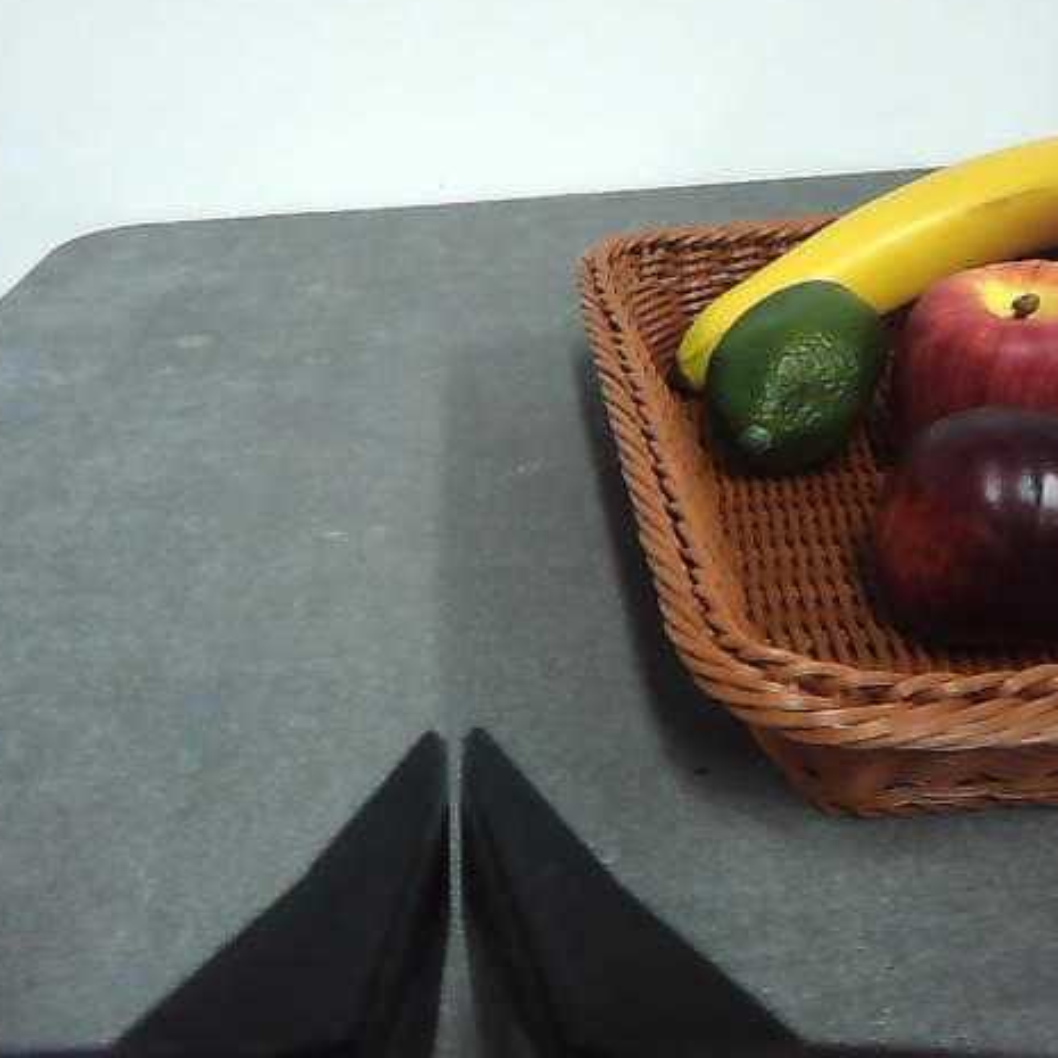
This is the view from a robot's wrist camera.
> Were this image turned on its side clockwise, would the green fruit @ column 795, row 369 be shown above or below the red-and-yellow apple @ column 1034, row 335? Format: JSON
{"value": "above"}
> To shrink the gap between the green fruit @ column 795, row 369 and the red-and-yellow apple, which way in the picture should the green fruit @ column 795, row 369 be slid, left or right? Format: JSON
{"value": "right"}
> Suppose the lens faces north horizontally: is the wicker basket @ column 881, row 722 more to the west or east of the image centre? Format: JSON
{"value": "east"}
